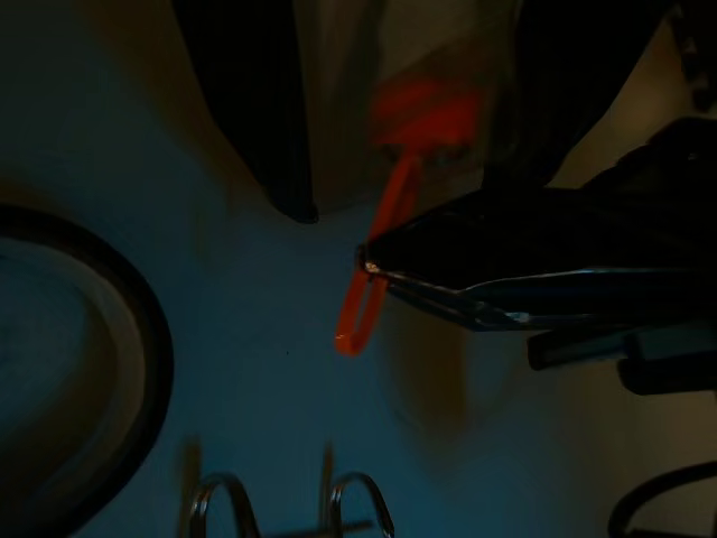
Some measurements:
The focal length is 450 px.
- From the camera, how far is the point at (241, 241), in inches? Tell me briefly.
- The range from the camera to the point at (241, 241) is 5.0 inches.
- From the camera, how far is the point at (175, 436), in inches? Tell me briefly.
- The range from the camera to the point at (175, 436) is 4.0 inches.
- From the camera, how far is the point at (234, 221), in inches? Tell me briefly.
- The range from the camera to the point at (234, 221) is 5.0 inches.
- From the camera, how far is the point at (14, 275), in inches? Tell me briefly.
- The range from the camera to the point at (14, 275) is 3.3 inches.
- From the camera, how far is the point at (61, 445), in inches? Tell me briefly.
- The range from the camera to the point at (61, 445) is 3.4 inches.
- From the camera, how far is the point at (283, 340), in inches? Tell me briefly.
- The range from the camera to the point at (283, 340) is 5.3 inches.
